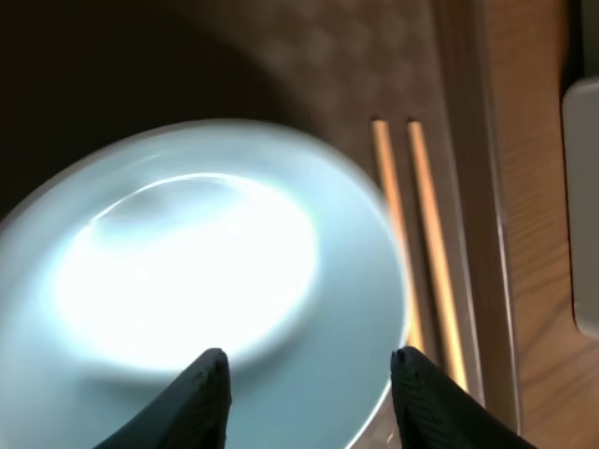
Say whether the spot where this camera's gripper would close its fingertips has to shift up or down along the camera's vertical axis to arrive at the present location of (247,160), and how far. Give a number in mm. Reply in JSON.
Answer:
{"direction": "up", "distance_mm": 56}

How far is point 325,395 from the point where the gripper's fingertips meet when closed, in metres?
0.059

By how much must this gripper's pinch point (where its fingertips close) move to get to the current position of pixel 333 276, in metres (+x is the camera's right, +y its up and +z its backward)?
(0.012, 0.014, -0.064)

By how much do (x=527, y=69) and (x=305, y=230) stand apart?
142 mm

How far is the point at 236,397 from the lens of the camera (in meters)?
0.155

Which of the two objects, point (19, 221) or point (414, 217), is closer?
point (19, 221)

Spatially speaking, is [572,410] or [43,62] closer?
[43,62]

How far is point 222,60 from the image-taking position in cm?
14.3

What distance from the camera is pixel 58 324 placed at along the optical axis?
0.443ft

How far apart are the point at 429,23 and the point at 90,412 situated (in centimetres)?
19.9

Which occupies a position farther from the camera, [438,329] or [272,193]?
[438,329]

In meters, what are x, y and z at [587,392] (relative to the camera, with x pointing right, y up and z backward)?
(0.203, -0.119, -0.278)

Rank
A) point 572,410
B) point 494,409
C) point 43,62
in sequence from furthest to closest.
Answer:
1. point 572,410
2. point 494,409
3. point 43,62

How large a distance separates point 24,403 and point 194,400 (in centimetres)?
9.3

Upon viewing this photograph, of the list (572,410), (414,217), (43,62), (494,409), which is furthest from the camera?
(572,410)

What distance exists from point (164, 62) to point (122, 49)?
0.042ft

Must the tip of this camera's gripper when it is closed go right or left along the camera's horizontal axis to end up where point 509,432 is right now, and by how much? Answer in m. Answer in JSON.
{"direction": "right", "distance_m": 0.029}

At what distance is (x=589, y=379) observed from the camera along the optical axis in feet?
0.906

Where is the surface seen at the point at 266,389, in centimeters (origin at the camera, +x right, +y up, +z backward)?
(-1.3, -6.3, -15.5)

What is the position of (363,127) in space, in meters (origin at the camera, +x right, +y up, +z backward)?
(0.027, 0.040, -0.169)

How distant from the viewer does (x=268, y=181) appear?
0.490 ft

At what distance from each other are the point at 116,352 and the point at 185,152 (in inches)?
2.95

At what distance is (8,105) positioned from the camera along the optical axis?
0.122 meters

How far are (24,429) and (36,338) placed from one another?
27 mm

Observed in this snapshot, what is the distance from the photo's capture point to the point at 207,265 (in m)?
0.151

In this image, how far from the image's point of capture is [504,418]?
238 mm

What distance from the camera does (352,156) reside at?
0.169 metres
